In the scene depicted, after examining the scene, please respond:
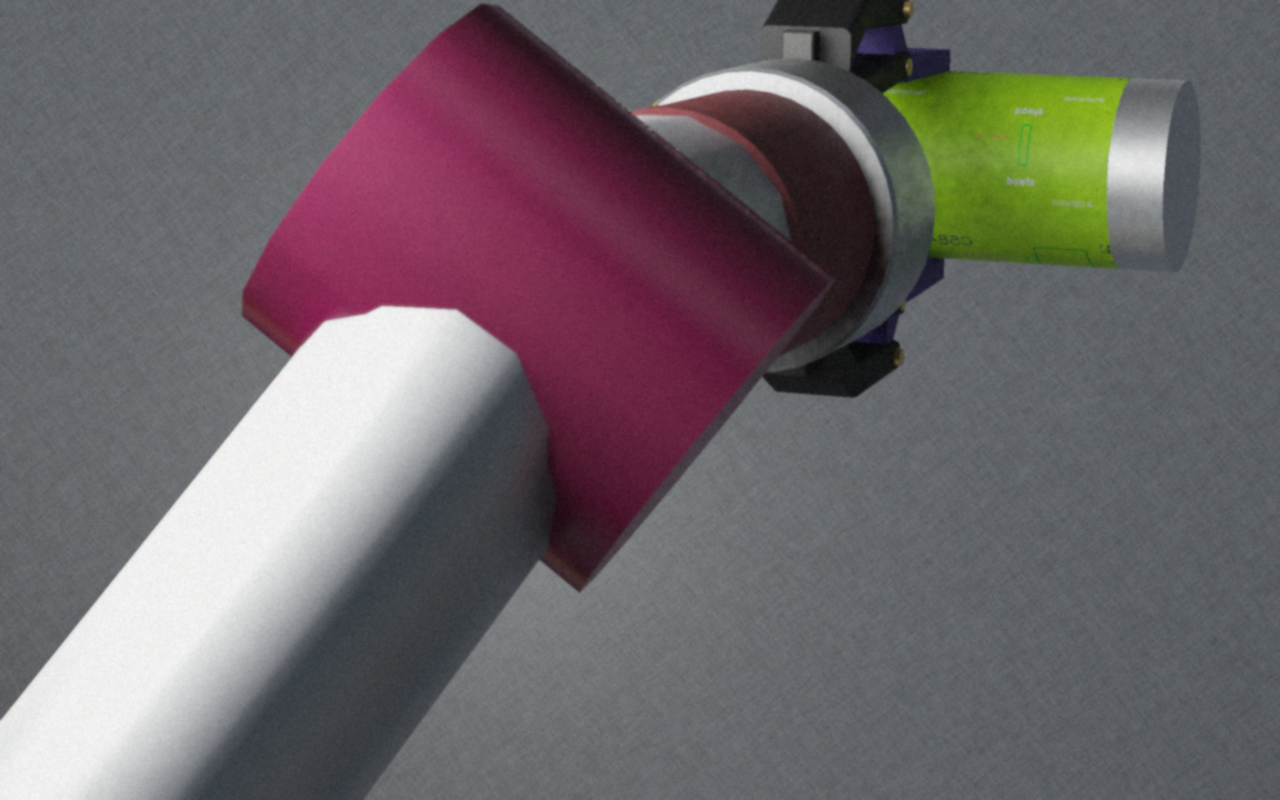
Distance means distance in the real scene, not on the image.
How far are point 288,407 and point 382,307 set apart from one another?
2.7 cm

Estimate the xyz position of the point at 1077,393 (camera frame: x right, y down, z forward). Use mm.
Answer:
(257, -4, 1819)

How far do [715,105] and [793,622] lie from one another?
1.129m

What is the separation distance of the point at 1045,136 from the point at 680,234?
0.883 feet

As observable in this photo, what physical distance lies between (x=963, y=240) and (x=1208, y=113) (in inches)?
39.93

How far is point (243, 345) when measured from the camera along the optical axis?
5.978 feet

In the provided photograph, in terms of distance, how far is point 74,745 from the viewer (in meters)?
0.547

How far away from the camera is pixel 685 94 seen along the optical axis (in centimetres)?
74.6

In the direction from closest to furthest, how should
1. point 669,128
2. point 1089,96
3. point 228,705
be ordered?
1. point 228,705
2. point 669,128
3. point 1089,96

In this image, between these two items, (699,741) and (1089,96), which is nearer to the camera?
(1089,96)

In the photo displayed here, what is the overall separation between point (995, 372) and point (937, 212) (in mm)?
977

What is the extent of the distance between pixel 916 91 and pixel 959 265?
97.4 centimetres

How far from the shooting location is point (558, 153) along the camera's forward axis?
0.593 metres

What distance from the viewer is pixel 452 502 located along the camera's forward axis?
1.891ft

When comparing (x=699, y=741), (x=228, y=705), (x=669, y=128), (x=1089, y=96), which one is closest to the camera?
(x=228, y=705)

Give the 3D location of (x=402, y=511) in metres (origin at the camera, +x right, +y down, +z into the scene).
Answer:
(-0.044, 0.021, 0.571)

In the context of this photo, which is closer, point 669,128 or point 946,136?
point 669,128

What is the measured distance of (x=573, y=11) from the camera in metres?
1.838

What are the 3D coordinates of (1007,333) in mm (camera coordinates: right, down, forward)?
(216, -39, 1822)

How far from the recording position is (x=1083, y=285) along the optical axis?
1.824 metres

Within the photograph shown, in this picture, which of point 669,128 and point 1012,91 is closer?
point 669,128

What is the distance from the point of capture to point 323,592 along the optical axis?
1.844ft

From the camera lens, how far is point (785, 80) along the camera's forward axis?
736 millimetres
